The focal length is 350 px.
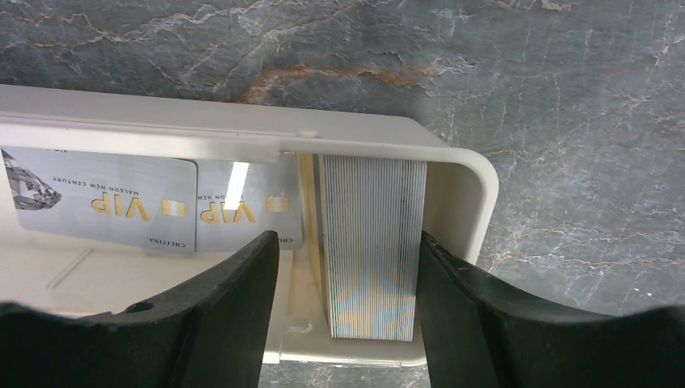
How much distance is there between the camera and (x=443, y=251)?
0.373 ft

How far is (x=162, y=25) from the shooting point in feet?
0.46

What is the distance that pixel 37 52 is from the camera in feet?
0.47

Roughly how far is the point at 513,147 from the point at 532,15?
2.25 inches

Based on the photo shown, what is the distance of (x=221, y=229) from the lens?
0.569 ft

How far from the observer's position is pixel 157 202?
167mm

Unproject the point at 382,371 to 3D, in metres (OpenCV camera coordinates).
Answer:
(0.024, 0.122, 0.242)

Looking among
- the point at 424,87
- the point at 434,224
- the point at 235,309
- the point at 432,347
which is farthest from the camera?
the point at 424,87

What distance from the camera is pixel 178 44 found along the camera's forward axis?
144 millimetres

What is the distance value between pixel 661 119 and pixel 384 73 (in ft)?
0.44

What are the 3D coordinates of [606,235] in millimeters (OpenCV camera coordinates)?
(145, 23, 194)

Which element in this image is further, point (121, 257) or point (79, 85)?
point (121, 257)

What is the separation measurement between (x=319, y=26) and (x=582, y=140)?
0.13 meters

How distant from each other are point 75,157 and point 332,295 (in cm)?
13.4

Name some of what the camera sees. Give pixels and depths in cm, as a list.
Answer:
- white tray [460,182]: 11.6 cm

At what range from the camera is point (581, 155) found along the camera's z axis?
0.17 meters

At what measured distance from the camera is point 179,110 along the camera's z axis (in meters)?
0.13

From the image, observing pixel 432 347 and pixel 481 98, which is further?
pixel 481 98
